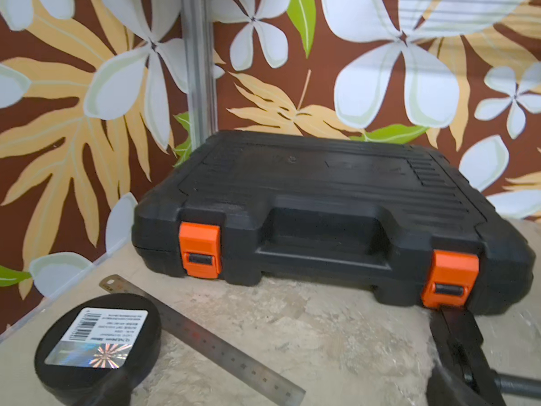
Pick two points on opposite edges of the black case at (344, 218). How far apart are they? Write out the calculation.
Actual size ≈ 34.6 cm
Edges: (144, 195), (527, 239)
Size in pixels = √((527 - 144)² + (239 - 195)²) = 386 px
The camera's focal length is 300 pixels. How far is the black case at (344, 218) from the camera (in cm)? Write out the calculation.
Distance from the camera = focal length · actual size / size in pixels = 300 · 34.6 / 386 = 26.9 cm
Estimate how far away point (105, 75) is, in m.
0.35
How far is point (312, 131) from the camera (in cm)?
53.0
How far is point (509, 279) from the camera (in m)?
0.26
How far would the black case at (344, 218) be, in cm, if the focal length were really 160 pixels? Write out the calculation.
Distance from the camera = focal length · actual size / size in pixels = 160 · 34.6 / 386 = 14.3 cm
